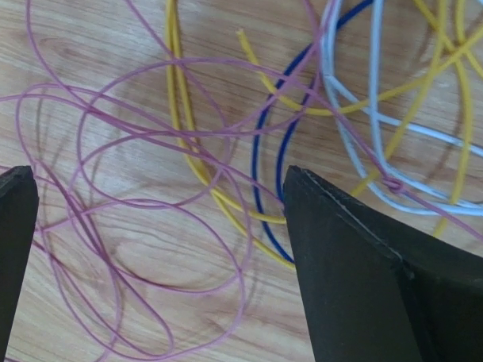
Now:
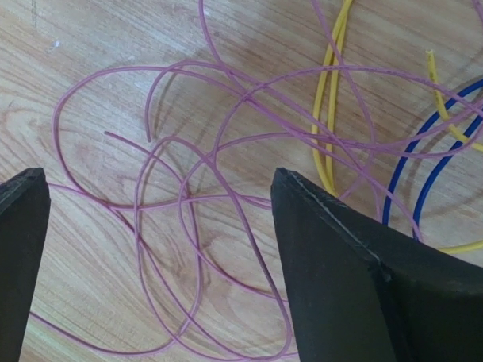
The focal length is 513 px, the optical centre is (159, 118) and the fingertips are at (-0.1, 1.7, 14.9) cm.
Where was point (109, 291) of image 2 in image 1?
[41, 313]
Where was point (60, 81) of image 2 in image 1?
out of view
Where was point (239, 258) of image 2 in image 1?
[146, 259]
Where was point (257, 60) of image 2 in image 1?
[109, 68]
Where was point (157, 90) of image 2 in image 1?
[31, 115]
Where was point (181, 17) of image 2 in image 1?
[34, 43]
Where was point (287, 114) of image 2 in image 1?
[149, 114]
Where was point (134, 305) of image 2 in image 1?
[66, 322]
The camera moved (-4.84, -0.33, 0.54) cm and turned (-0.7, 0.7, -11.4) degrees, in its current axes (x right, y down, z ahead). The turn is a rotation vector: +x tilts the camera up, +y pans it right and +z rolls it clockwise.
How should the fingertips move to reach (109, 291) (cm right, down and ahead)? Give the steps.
In image 1: (41, 313)
Lens distortion: small
Without the rotation = (41, 313) rotated by (0.7, -0.7, 11.4) degrees = (-1, 279)
Parallax in x = -1 − 109 = -110 px
Pixels from centre = -1 − 159 = -160 px
Depth = (focal length × move right − pixels from centre × move ahead) ÷ parallax = (513 × (-4.84) − (-160) × 0.54) ÷ (-110) = (-2482.92 − (-86.4)) ÷ (-110) = -2396.52 ÷ (-110) = 21.8 cm
Right of the camera = (x − centre x) × depth ÷ focal length = (109 − 159) × 21.8 ÷ 513 = -2.1 cm
Down from the camera = (y − centre y) × depth ÷ focal length = (291 − 118) × 21.8 ÷ 513 = 7.4 cm
Offset = (right, down, depth) − fingertips = (-2.1, 7.4, 21.8) − (-0.1, 1.7, 14.9) = (-2.0, 5.7, 6.9) cm
Would closing now pinch that exact spot? no
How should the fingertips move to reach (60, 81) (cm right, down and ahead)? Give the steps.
In image 1: out of view, so can't triangulate
Estimated depth ≈ 19.8 cm
Right of the camera = (x − centre x) × depth ÷ focal length = (60 − 159) × 19.8 ÷ 513 = -3.8 cm
Down from the camera = (y − centre y) × depth ÷ focal length = (81 − 118) × 19.8 ÷ 513 = -1.4 cm
Offset = (right, down, depth) − fingertips = (-3.8, -1.4, 19.8) − (-0.1, 1.7, 14.9) = (-3.7, -3.1, 4.9) cm
Would closing now pinch that exact spot? no
